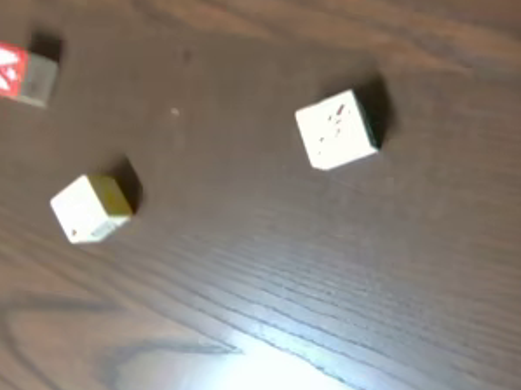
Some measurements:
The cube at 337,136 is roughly 32 millimetres across.
